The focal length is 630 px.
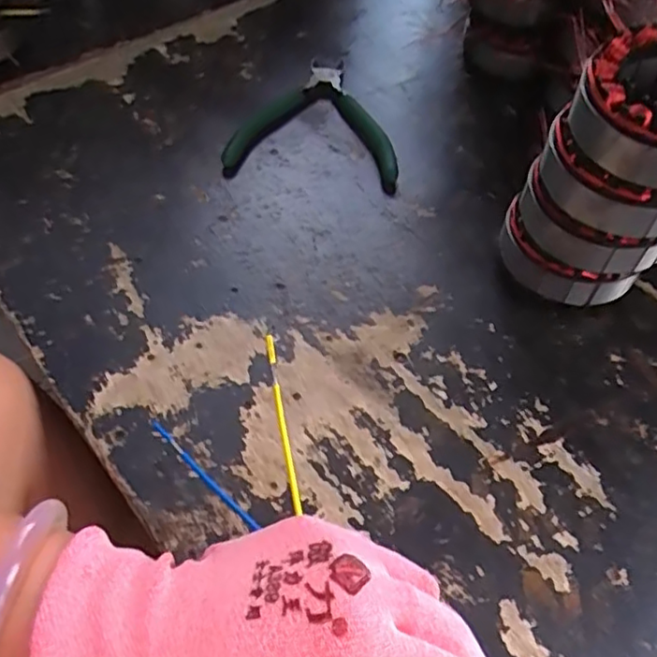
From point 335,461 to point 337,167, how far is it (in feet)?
0.776

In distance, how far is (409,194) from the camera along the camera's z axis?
45.7 cm

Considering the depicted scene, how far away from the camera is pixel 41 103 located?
51.4cm

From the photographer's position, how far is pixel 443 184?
46.6cm

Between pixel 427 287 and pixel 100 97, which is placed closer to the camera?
pixel 427 287

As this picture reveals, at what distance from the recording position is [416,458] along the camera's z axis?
0.335 meters

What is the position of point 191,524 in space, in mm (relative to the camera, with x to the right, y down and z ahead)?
(-68, 97, 310)

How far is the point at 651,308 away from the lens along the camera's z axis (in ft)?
1.310

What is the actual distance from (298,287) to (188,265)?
0.242 ft

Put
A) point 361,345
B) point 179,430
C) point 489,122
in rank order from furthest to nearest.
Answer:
point 489,122 → point 361,345 → point 179,430

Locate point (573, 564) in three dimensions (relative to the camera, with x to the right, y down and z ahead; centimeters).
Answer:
(11.8, 11.4, 30.4)

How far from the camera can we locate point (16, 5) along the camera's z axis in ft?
1.690

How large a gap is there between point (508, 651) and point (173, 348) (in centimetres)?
23.4

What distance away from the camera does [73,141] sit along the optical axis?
480 millimetres

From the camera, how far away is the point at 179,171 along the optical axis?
0.460 metres

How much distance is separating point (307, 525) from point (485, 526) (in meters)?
0.117

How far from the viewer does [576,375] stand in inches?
14.47

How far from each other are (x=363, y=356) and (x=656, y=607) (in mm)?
191

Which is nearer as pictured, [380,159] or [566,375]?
[566,375]

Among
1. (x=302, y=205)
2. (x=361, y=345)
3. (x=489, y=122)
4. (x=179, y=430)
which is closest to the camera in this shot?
(x=179, y=430)

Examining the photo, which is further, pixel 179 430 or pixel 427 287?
pixel 427 287

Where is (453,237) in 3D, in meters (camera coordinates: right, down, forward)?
(0.086, -0.063, 0.434)

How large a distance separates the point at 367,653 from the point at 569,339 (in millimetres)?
253
